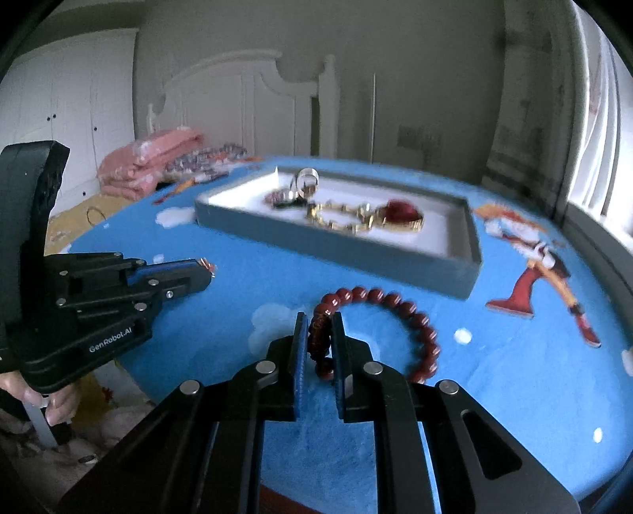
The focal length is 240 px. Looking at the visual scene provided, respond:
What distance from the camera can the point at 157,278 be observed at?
0.13 metres

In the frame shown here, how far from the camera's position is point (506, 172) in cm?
52.6

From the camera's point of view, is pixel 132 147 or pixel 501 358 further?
pixel 132 147

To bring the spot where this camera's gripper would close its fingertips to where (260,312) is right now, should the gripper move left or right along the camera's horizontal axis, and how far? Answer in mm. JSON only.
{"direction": "left", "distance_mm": 40}

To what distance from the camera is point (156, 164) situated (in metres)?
0.97

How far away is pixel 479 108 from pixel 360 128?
52.6 centimetres

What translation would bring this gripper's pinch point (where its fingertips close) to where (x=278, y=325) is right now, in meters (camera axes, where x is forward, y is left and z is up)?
(0.019, 0.026, -0.004)

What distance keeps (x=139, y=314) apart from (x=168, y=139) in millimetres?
1342

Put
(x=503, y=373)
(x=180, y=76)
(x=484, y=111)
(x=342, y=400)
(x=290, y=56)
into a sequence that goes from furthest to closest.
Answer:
(x=180, y=76)
(x=290, y=56)
(x=484, y=111)
(x=503, y=373)
(x=342, y=400)

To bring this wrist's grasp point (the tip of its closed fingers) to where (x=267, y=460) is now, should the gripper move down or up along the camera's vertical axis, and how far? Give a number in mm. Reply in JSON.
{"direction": "down", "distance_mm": 51}

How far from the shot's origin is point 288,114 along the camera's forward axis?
986 millimetres

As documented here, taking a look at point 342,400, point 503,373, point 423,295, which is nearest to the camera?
point 342,400

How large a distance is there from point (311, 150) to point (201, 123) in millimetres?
765

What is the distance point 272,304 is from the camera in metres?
0.16

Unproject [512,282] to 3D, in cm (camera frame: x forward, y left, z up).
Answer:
(18.0, -18.6, -2.0)

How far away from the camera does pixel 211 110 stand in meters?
1.11

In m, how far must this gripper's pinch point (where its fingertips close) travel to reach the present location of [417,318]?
0.06

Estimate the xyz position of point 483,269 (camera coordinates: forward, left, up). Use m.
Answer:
(0.198, -0.160, -0.008)

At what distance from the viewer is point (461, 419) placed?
0.05m

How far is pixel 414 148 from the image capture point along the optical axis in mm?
881

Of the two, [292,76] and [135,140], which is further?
[135,140]

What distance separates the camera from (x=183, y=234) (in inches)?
9.97

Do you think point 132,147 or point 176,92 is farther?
point 176,92

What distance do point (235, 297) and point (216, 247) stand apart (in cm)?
8.2

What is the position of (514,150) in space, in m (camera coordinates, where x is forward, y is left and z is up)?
(0.482, -0.568, 0.323)

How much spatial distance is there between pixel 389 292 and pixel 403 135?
0.94 m

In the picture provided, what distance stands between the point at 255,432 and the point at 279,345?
4.5cm
